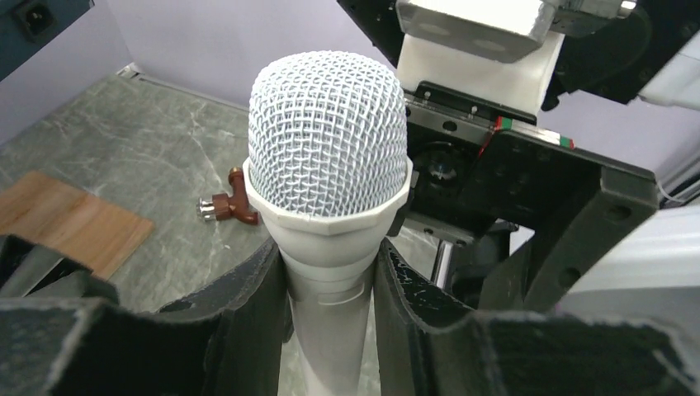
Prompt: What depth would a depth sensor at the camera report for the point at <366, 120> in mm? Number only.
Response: 82

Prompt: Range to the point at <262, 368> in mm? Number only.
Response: 89

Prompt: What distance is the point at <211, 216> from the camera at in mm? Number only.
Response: 506

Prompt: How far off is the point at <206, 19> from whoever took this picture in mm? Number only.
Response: 615

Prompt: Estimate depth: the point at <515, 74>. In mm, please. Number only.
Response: 134

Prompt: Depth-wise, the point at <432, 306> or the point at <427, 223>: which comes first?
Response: point at <432, 306>

